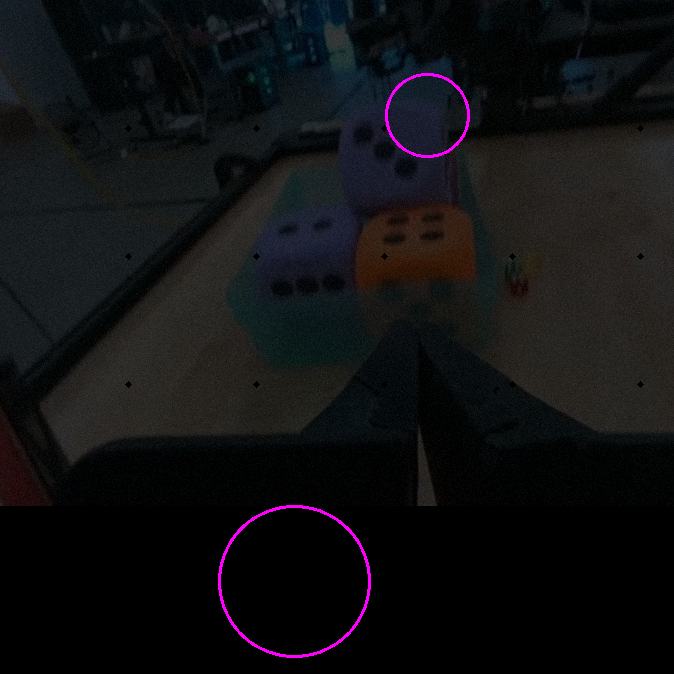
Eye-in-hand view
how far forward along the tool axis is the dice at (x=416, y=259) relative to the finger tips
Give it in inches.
6.8 inches.
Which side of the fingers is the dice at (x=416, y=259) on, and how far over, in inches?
Right 0.7 inches.
